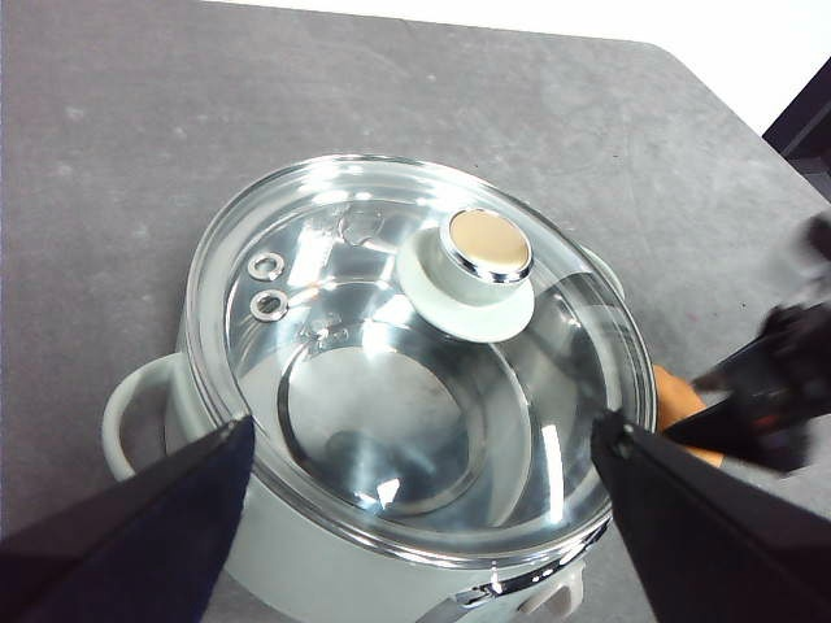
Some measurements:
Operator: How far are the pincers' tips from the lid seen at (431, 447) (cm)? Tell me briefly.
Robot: About 26.8 centimeters.
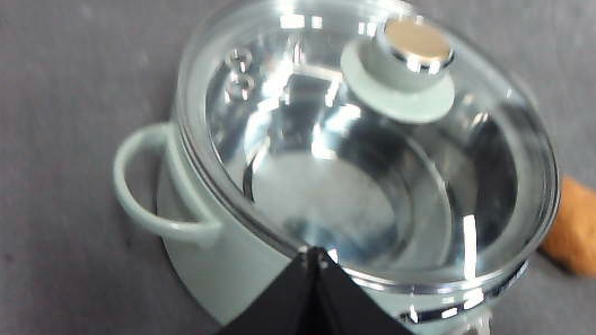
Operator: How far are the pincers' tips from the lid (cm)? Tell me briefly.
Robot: About 29.6 centimeters.
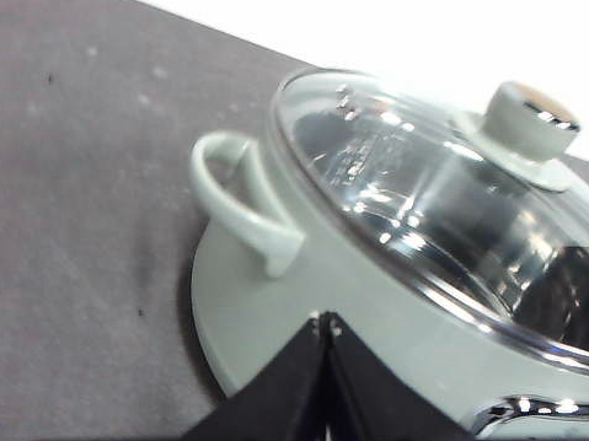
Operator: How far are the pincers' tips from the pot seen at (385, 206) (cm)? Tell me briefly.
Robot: About 26.1 centimeters.
